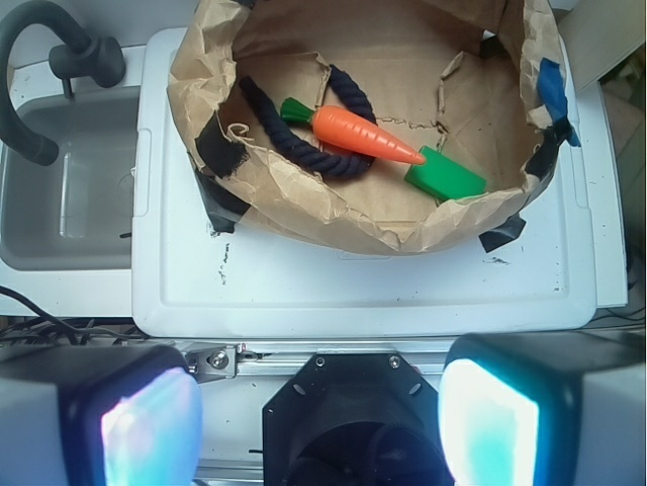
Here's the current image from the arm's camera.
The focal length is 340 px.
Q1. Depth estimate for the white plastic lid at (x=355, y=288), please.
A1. 28.5 cm

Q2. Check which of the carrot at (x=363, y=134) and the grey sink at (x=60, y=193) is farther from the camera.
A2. the grey sink

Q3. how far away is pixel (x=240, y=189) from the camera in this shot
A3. 18.7 cm

